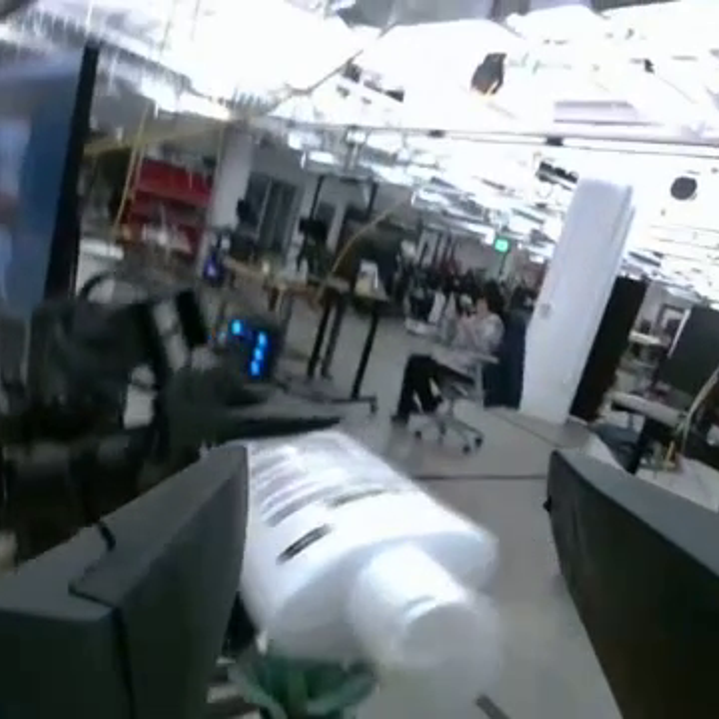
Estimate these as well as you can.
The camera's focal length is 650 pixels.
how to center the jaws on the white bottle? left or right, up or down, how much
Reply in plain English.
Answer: Jog 0.3 centimetres to the left and 5.6 centimetres down.
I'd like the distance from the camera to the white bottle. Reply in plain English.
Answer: About 17.4 centimetres from the camera.
